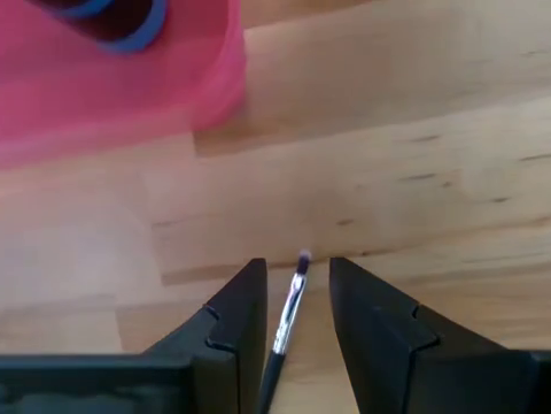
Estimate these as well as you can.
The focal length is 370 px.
By how much, and which way, is the pink tray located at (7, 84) off to the side of the gripper?
Answer: left: 116 mm
To line the tool tip up with the pink tray, do you move up or down in the image?
Answer: up
Determine if the end effector, advanced 140 mm along its pointing direction, would still be short of the pink tray.
Answer: no
